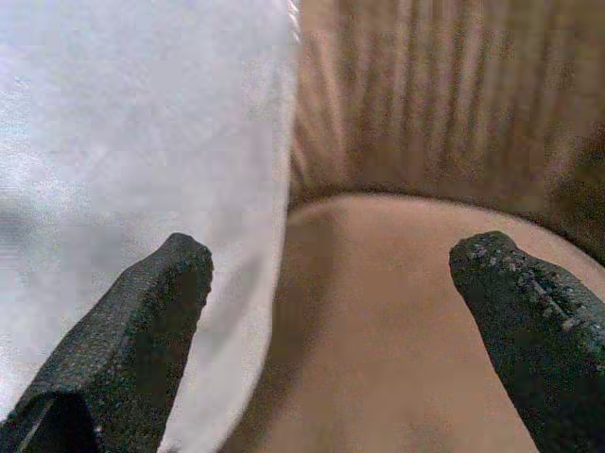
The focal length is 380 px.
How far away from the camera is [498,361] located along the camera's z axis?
0.085 m

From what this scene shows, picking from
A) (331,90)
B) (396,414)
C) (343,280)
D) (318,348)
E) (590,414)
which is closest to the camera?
(590,414)

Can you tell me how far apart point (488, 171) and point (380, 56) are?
0.791 feet

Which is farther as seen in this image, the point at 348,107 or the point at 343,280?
the point at 348,107

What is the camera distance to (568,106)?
515mm

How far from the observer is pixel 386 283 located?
473 millimetres

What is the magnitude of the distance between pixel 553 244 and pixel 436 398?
335mm

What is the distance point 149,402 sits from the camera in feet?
0.229

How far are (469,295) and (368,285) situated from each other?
0.382 m

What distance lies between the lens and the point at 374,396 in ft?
1.219

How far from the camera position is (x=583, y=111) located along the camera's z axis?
1.673 ft

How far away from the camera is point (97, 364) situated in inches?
2.32

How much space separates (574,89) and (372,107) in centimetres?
26.6

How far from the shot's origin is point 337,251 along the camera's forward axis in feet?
1.718

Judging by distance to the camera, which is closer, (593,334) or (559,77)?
(593,334)

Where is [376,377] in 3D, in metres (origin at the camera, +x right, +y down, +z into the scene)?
(0.077, 0.157, 0.383)

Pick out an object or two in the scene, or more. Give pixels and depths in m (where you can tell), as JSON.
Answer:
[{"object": "pillow", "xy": [124, 142]}, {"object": "sofa seat", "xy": [370, 320], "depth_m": 0.432}]

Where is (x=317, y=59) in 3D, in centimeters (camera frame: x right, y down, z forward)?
(2.3, -22.5, 52.7)
